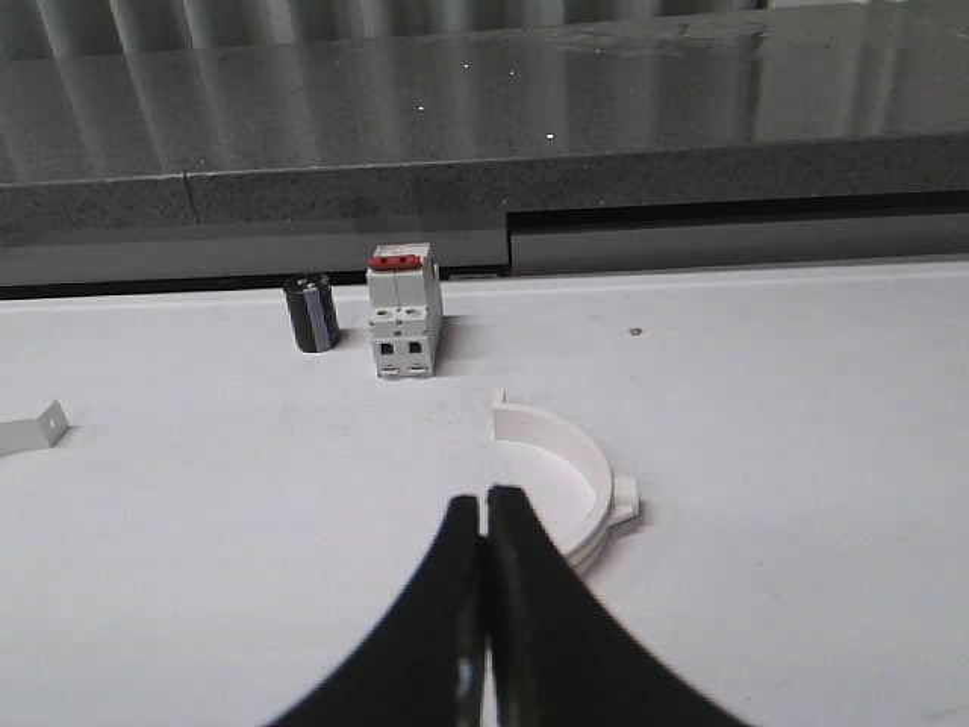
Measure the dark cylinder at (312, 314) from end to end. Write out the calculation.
Real size ≈ 5.1 cm
Edges: (304, 275), (321, 350)
Apparent size = √((321 - 304)² + (350 - 275)²) = 77 px
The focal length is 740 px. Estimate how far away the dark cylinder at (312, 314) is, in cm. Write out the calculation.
Depth = focal length × real size / apparent size = 740 × 5.1 / 77 = 49.0 cm
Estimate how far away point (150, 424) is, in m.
0.445
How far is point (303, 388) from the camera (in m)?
0.467
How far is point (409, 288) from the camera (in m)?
0.451
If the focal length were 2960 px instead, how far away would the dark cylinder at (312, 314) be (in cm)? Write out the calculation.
Depth = focal length × real size / apparent size = 2960 × 5.1 / 77 = 196.1 cm
